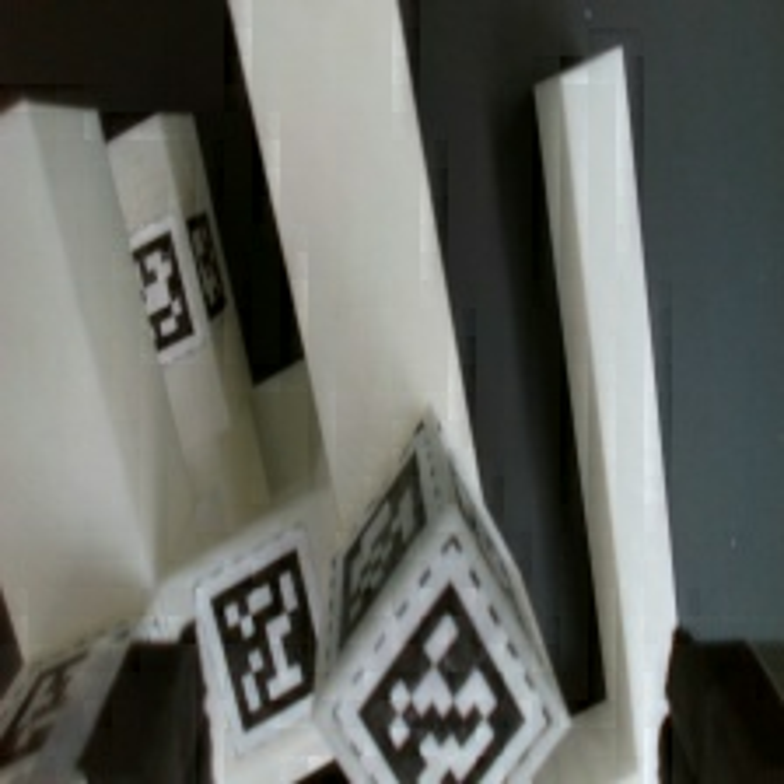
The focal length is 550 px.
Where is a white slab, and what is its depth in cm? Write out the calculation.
Pixel: (327, 82)
Edges: (290, 263), (430, 235)
Apparent size = sqrt((430 - 290)^2 + (263 - 235)^2) = 143 px
Actual size: about 2.8 cm
Distance = focal length * actual size / apparent size = 550 * 2.8 / 143 = 10.8 cm
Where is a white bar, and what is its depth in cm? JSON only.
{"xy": [92, 481], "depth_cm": 11.2}
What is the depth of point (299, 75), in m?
0.106
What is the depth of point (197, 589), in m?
0.119
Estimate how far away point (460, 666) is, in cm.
8.9
